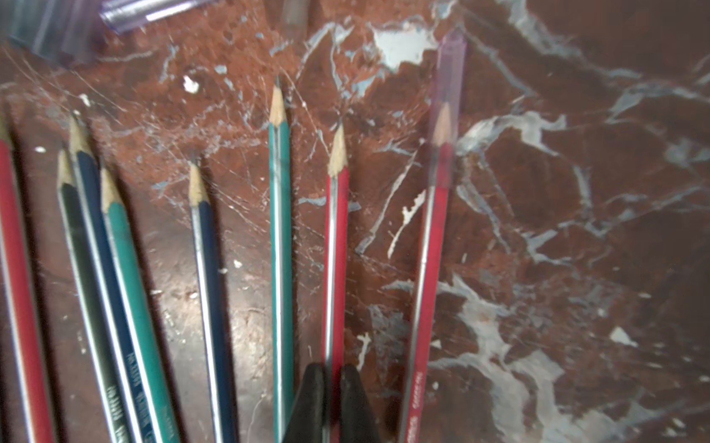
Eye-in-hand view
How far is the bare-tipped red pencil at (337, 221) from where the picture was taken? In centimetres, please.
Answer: 9.7
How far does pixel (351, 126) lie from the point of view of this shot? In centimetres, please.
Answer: 10.1
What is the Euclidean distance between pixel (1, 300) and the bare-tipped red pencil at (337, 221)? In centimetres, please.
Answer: 13.7
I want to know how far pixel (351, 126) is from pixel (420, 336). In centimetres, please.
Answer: 7.2
